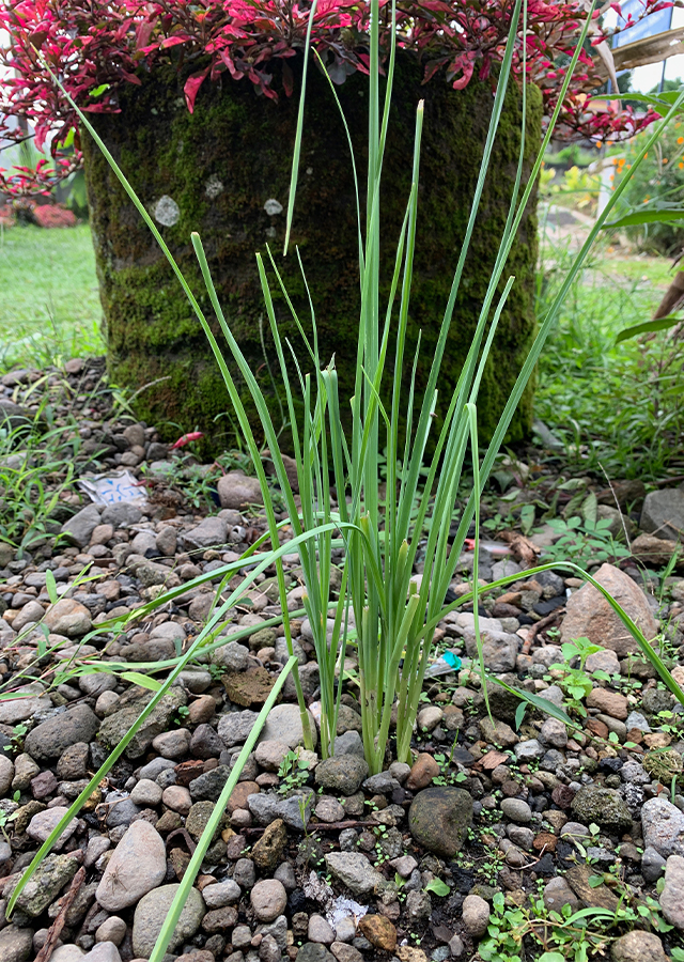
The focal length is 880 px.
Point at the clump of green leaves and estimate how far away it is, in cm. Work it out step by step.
Pixel: (584, 542)
Opposite edges: (545, 548), (627, 548)
Size in pixels = 627 - 545 = 82 px
True size ≈ 7.9 cm
Depth = focal length × true size / size in pixels = 880 × 7.9 / 82 = 84.8 cm
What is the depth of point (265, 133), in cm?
92.8
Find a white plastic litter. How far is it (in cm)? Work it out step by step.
Pixel: (113, 489)
Opposite edges: (78, 484), (145, 494)
Size in pixels = √((145 - 78)² + (494 - 484)²) = 68 px
True size ≈ 7.4 cm
Depth = focal length × true size / size in pixels = 880 × 7.4 / 68 = 95.8 cm
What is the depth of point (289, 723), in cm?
64.1
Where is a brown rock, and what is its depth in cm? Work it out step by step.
Pixel: (603, 616)
Opposite edges: (563, 619), (650, 607)
Size in pixels = √((650 - 563)² + (619 - 607)²) = 88 px
True size ≈ 7.3 cm
Depth = focal length × true size / size in pixels = 880 × 7.3 / 88 = 73.0 cm
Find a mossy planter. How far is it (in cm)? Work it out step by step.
Pixel: (250, 215)
Opposite edges: (96, 247), (535, 218)
Size in pixels = √((535 - 96)² + (247 - 218)²) = 440 px
True size ≈ 48.6 cm
Depth = focal length × true size / size in pixels = 880 × 48.6 / 440 = 97.2 cm
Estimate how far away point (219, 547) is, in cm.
86.2
